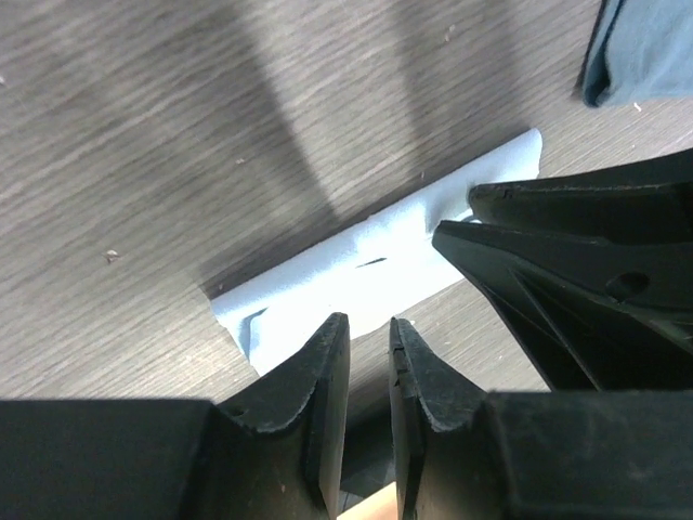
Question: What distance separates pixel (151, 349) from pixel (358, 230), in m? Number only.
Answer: 0.082

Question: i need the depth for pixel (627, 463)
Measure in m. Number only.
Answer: 0.030

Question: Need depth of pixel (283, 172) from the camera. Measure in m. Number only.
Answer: 0.143

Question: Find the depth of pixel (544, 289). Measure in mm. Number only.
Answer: 133

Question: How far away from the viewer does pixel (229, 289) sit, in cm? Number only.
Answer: 16.2

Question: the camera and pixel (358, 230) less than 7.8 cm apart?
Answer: No

